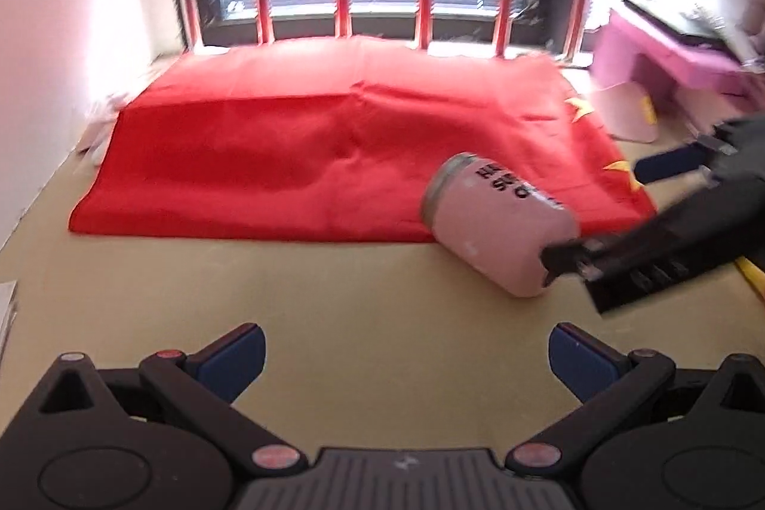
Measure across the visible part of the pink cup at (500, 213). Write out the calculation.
Real size ≈ 7.9 cm
Edges: (469, 264), (522, 180)
Apparent size = √((522 − 469)² + (264 − 180)²) = 99 px
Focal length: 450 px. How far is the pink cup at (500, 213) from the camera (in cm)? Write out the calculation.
Distance = focal length × real size ÷ apparent size = 450 × 7.9 ÷ 99 = 35.9 cm
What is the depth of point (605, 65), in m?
0.669
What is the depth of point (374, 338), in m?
0.333
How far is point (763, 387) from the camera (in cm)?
6.6
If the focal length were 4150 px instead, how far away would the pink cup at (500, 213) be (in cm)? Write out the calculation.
Distance = focal length × real size ÷ apparent size = 4150 × 7.9 ÷ 99 = 331.2 cm
